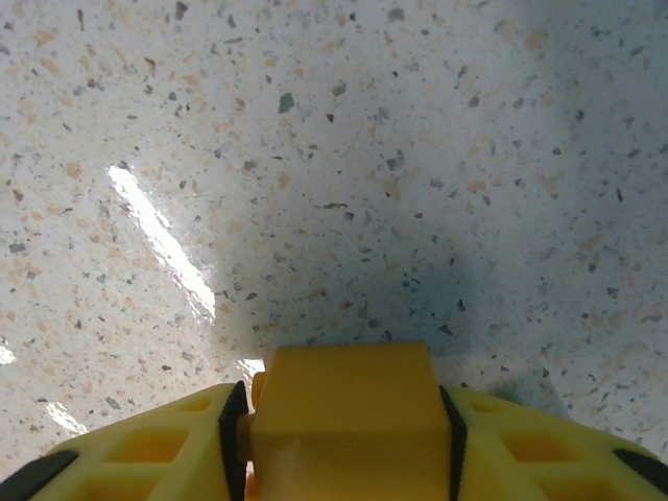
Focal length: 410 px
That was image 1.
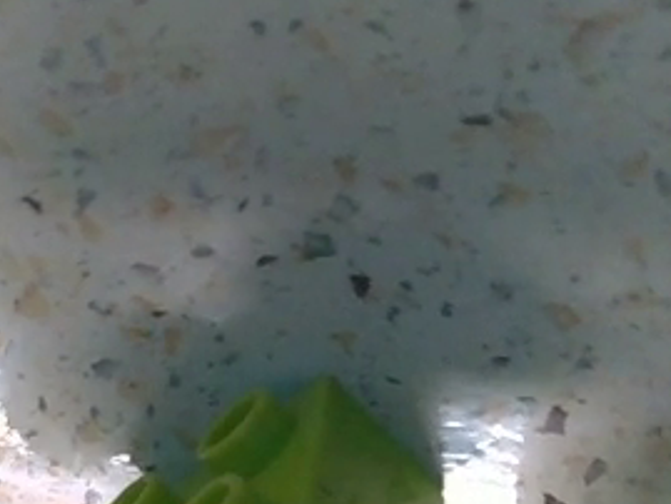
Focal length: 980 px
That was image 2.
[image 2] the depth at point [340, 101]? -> 9.1 cm
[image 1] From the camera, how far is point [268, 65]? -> 8.6 cm
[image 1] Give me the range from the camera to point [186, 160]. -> 9.2 cm
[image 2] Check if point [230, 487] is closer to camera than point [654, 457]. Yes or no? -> Yes
